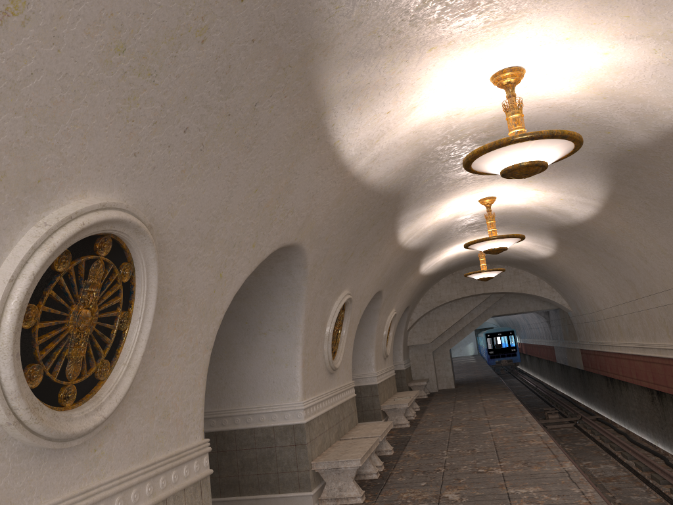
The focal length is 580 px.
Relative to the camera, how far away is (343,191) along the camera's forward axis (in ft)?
19.6

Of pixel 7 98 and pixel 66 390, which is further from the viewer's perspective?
pixel 66 390

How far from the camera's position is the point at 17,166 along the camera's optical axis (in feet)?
7.57

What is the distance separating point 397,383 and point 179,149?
1628 centimetres

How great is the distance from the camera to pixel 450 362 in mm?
21214

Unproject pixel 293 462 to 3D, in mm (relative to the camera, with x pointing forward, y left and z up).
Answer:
(6933, 512, -2498)

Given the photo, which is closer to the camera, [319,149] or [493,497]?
[319,149]

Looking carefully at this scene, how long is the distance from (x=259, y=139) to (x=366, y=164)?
212 cm

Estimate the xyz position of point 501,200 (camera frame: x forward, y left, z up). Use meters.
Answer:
(10.04, -2.84, 0.90)

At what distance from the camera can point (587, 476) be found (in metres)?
9.97

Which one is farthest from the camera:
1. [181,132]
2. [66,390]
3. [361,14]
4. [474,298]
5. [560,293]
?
[474,298]

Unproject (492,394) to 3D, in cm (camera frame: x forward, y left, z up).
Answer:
(1743, -467, -423)

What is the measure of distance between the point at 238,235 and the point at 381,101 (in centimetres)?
163

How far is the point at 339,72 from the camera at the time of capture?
13.2 ft

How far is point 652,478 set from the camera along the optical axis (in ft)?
33.3

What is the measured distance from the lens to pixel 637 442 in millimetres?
12864

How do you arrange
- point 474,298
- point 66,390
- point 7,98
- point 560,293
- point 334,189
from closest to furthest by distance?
1. point 7,98
2. point 66,390
3. point 334,189
4. point 560,293
5. point 474,298

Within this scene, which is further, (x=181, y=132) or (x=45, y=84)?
(x=181, y=132)

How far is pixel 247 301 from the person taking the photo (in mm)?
6904

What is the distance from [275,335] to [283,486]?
179cm

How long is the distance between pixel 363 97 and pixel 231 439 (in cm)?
459

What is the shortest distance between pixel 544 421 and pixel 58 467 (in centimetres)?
1658

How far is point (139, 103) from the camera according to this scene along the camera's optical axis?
278cm
